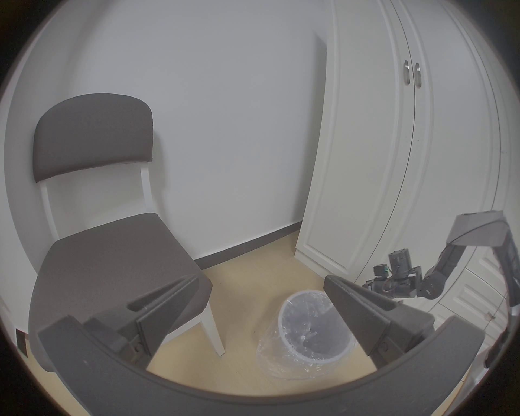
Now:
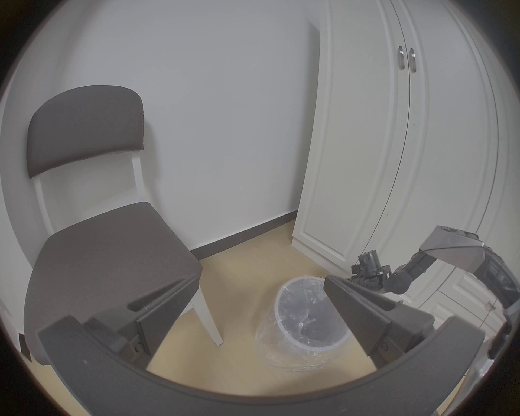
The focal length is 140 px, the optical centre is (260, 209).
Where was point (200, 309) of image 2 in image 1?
[207, 323]
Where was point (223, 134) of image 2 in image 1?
[230, 147]
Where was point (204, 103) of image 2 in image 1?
[213, 116]
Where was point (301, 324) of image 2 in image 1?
[303, 337]
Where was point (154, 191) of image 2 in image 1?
[161, 202]
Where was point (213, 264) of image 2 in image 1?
[216, 274]
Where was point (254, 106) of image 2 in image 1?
[261, 119]
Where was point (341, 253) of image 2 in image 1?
[344, 265]
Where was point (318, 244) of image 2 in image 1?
[321, 256]
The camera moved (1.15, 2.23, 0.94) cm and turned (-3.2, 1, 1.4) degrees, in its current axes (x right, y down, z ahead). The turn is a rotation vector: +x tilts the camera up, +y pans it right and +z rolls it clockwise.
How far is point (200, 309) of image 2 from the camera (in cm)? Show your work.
Same point in image 1: (207, 323)
Lens distortion: too large to triangulate
Depth ≈ 22.0 cm
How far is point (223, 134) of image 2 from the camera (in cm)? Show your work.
Same point in image 1: (230, 147)
Lens distortion: too large to triangulate
Depth ≈ 54.9 cm
